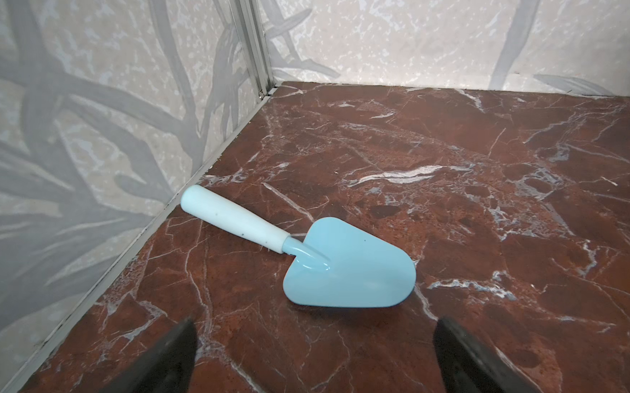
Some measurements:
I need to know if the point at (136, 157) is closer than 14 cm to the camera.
No.
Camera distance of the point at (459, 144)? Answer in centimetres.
Roughly 27.1 cm.
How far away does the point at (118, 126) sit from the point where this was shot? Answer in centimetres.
Roughly 26.2 cm.
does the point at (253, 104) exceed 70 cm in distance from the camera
No.
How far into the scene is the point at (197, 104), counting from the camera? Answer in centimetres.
Roughly 35.3 cm.
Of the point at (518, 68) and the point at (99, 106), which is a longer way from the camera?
The point at (518, 68).
